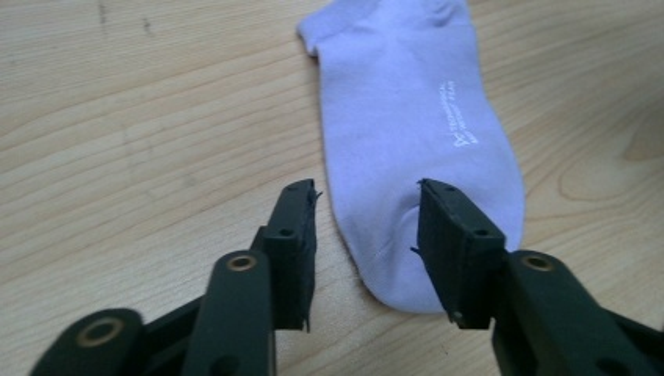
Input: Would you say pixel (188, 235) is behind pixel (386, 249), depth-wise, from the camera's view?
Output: Yes.
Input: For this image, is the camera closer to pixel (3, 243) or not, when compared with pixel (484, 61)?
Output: Yes.
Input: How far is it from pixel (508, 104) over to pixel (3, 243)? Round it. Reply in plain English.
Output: Around 9 inches, point to point.
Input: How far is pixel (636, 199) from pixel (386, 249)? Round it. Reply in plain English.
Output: My estimate is 5 inches.
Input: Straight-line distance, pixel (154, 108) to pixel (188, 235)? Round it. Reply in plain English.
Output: ~3 inches
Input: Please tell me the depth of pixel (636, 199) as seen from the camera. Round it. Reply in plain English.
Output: Close to 6 inches.
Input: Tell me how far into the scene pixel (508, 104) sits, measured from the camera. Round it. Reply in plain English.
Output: Estimated at 7 inches.
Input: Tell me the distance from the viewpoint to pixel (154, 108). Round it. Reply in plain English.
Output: Its depth is about 6 inches.
